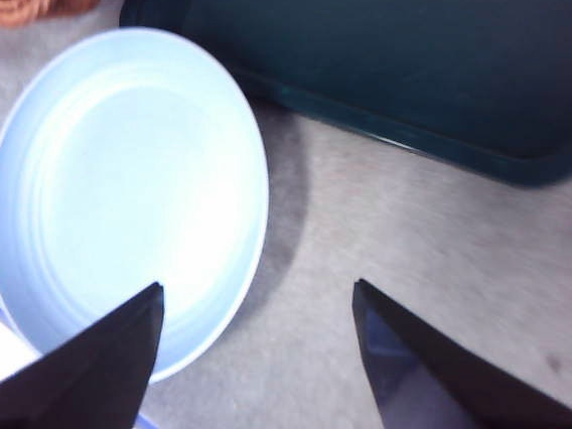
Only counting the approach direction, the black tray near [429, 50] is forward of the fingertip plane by 120mm.
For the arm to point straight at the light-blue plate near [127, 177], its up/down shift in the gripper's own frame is 23mm down.
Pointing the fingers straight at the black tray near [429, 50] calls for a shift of 81mm to the right and 54mm up.
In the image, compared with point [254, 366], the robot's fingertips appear higher.
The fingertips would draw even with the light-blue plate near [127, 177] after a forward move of 155mm.
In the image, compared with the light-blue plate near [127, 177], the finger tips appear lower.
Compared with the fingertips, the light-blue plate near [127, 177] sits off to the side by 80mm to the left.
